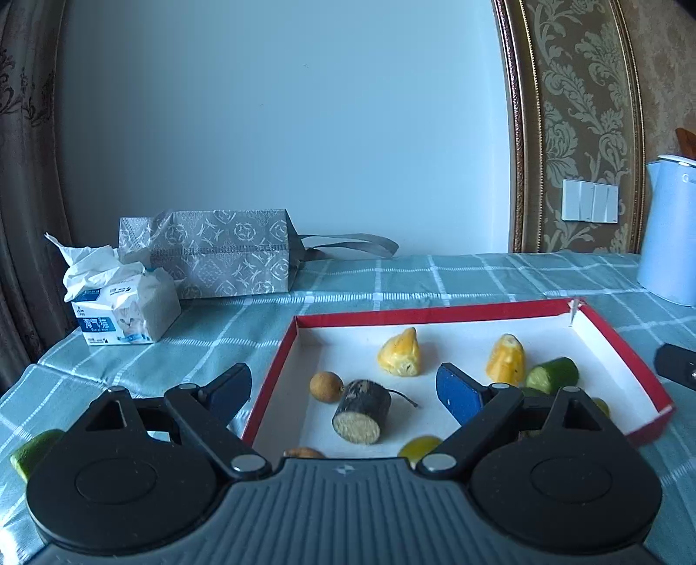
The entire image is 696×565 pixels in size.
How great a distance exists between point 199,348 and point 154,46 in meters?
0.803

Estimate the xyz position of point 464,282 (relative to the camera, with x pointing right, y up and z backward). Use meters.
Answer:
(0.171, 0.010, -0.444)

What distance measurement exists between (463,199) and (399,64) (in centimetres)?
32.5

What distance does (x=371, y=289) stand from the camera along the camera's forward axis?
1.464ft

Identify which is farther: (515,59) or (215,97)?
(215,97)

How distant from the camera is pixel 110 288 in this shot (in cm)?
32.7

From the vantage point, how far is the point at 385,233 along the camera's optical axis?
0.704 meters

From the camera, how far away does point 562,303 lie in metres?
0.297

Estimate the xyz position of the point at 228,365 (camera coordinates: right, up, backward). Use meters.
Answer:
(-0.113, -0.073, -0.296)

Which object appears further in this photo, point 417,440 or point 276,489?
point 417,440

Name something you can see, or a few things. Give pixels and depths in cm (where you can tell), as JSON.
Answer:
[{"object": "red-rimmed white tray", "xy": [435, 314], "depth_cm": 31.6}, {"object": "brown longan", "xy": [326, 386], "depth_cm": 24.2}, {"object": "dark sugarcane chunk", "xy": [362, 411], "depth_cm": 19.4}, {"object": "patterned grey bag", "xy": [218, 252], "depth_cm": 44.0}, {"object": "lime wedge", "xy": [33, 450]}, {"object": "tissue pack", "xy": [126, 313], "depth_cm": 32.2}]

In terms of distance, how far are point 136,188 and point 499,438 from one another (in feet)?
3.031

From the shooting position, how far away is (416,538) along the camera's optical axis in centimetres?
4.0

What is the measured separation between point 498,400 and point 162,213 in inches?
19.66

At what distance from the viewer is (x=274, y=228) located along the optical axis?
0.427 meters

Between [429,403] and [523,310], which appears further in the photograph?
[523,310]

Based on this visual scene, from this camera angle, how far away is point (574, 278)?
1.401 ft

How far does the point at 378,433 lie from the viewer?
0.194 metres
